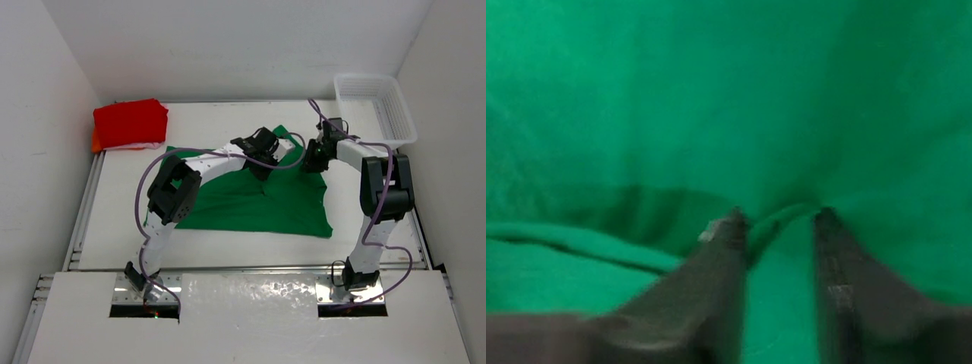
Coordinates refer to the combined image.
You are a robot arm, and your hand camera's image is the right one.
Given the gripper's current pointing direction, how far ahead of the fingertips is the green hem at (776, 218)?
1.4 cm

